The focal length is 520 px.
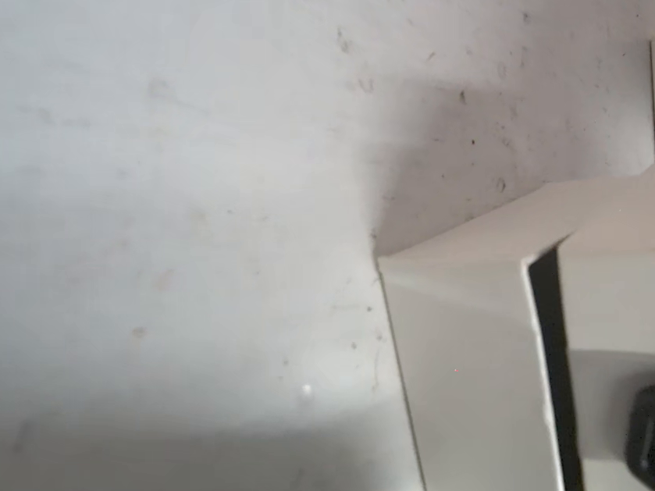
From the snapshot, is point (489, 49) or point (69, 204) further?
point (489, 49)

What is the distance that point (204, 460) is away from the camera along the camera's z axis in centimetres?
8.4

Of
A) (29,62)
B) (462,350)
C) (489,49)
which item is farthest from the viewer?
(489,49)

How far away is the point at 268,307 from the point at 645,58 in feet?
0.672

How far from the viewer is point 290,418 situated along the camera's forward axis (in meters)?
0.093

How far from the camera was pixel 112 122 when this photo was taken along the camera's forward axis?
0.075 metres

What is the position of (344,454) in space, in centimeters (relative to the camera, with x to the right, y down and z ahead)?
(0.4, 3.7, 10.0)

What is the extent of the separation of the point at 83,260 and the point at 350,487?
0.060 metres

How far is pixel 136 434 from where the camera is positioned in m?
0.079

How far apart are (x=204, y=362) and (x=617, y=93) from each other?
0.586ft

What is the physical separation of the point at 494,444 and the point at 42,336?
7.2 centimetres

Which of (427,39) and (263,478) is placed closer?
(263,478)

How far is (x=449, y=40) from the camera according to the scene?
11.7 cm

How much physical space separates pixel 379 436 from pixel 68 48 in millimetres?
78

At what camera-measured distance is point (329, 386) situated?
0.098 meters

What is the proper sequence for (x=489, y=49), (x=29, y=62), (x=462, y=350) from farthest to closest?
(x=489, y=49) > (x=462, y=350) > (x=29, y=62)

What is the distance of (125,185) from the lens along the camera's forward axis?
76 millimetres

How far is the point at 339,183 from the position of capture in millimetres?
98

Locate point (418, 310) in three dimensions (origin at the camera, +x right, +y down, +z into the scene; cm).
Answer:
(1.8, 1.2, 10.0)

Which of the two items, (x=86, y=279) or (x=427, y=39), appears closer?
(x=86, y=279)

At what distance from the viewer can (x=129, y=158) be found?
0.077 m

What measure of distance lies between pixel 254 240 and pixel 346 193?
2.0 cm

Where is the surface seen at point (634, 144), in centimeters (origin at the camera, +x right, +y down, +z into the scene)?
(12.7, -4.0, 19.7)
